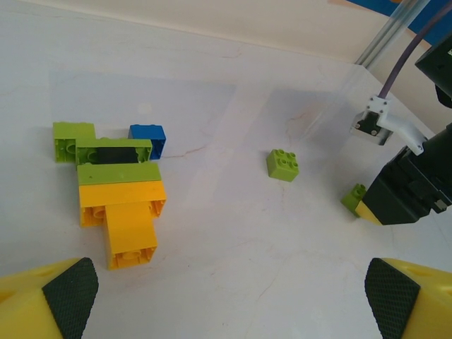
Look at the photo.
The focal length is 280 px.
- the long lime green lego brick at (111,173)-the blue brick at (151,132) closer to camera: long lime green lego brick
- the long lime green lego brick at (111,173) estimated length (inches): 2.4
- real distance the blue brick at (151,132) to the long lime green lego brick at (111,173) (inches): 2.5
